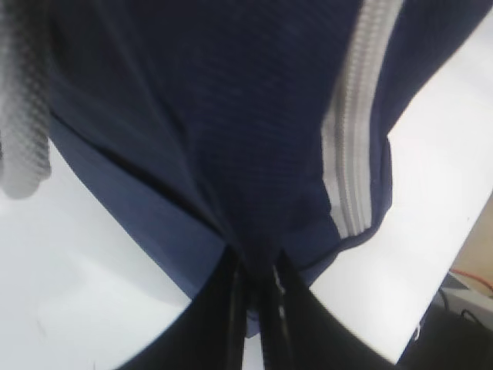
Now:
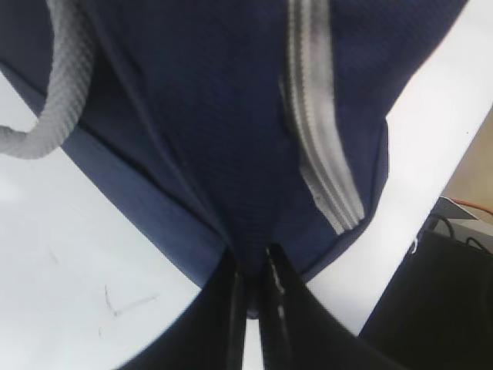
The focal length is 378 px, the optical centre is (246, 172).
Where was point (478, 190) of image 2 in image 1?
[471, 259]
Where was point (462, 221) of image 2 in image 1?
[456, 291]
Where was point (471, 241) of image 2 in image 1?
[466, 314]
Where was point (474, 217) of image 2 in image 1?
[467, 288]
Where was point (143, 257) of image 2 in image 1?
[138, 332]
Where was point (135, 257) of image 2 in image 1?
[129, 333]
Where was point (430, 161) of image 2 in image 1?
[433, 244]
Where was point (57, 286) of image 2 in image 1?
[44, 360]
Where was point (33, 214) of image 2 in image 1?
[27, 281]
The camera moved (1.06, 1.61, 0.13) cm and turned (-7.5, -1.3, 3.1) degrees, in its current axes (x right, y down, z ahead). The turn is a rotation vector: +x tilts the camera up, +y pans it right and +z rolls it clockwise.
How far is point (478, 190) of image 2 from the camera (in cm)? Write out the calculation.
Match in image 1: (471, 259)
Lens distortion: small
Corrected for the turn = (471, 259) rotated by (7.5, 1.3, -3.1) degrees = (481, 197)
Parallax in y = 197 - 190 = 7 px, too small to triangulate
Depth by eye: about 116.8 cm
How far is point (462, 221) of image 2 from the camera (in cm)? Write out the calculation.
Match in image 1: (456, 291)
Lens distortion: small
Corrected for the turn = (456, 291) rotated by (7.5, 1.3, -3.1) degrees = (466, 228)
Parallax in y = 228 - 221 = 7 px, too small to triangulate
Depth by eye: about 94.0 cm
